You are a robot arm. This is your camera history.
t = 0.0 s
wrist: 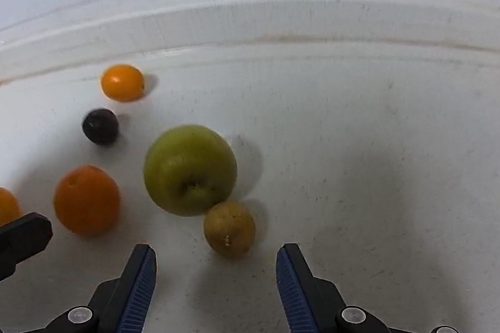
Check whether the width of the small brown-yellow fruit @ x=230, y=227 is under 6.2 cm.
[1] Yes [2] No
1
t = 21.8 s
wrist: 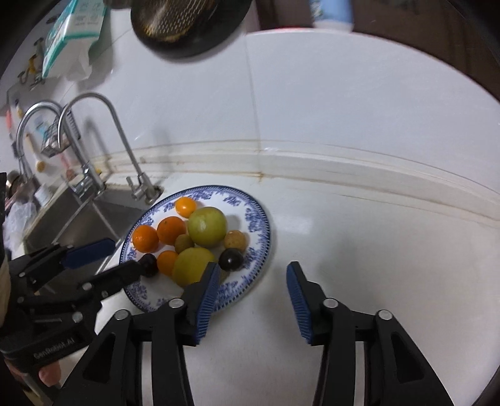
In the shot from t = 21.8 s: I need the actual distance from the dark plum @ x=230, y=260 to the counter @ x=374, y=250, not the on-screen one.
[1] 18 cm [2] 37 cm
1
